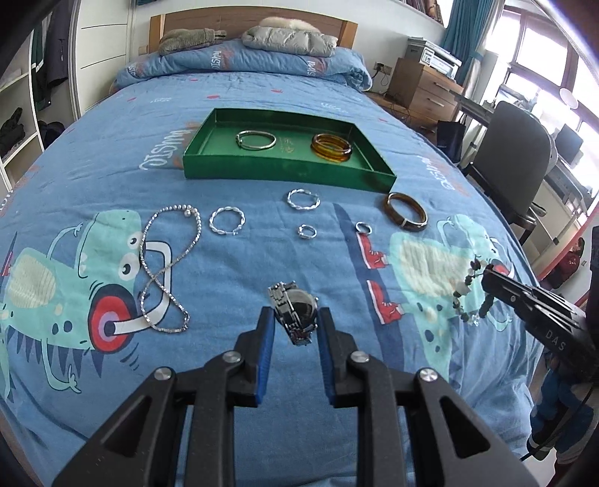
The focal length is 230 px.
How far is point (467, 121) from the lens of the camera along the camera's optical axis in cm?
129.5

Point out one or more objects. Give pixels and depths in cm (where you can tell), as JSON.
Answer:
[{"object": "silver watch", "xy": [298, 305], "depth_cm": 11.6}, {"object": "brown bangle", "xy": [405, 217]}, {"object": "silver bangle", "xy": [257, 139]}, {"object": "green tray", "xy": [285, 174], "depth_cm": 28.7}, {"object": "office chair", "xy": [513, 165]}, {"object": "silver necklace", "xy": [165, 262]}]

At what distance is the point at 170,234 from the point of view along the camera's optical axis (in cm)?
21.9

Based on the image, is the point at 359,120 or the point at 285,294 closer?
the point at 285,294

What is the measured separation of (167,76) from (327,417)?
149.4 cm

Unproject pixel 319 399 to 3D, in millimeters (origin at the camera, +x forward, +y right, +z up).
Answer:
(154, 18, -116)

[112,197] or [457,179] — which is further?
[457,179]

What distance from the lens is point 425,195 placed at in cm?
35.9

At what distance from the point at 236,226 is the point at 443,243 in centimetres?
28.2

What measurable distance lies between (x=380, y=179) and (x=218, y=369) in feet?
1.04

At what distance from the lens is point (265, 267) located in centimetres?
21.7

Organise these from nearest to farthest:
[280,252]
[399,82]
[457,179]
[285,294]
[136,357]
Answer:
[285,294] < [136,357] < [280,252] < [457,179] < [399,82]

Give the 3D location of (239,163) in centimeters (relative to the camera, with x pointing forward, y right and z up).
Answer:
(26.4, -7.1, 11.1)

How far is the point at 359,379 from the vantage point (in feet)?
0.22

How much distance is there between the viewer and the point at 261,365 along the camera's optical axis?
0.237 feet

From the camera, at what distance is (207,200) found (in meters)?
0.25

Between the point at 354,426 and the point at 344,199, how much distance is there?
0.26 m

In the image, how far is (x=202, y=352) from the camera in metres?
0.16
